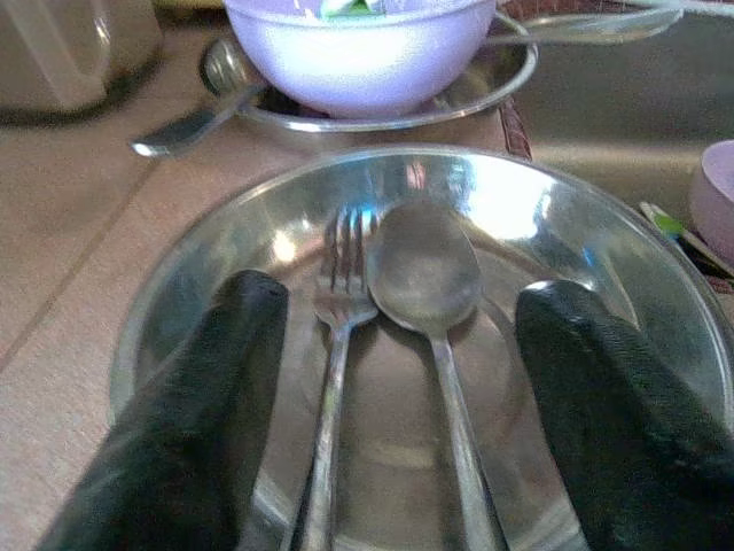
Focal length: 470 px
Find the distance between the spot at x=600, y=334 and the camera. No need to be exact. ~7 centimeters.
Say which is nearer to the lens: the spot at x=521, y=140 or the spot at x=486, y=405. The spot at x=486, y=405.
Give the depth of the spot at x=18, y=471 relative to the camera. No need to be exact. ~13 centimeters.
With the spot at x=303, y=378 as zero, what's the depth of the spot at x=387, y=183? No need to be exact. ~3 centimeters.
Distance, the spot at x=486, y=405 to the spot at x=303, y=378? No need to be exact. ~6 centimeters.
For this image, determine the depth of the spot at x=474, y=375. No need to be exact. ~15 centimeters.
Taking depth into account, what's the distance between the spot at x=600, y=334 and the spot at x=387, y=183? No need to be exact. ~12 centimeters.
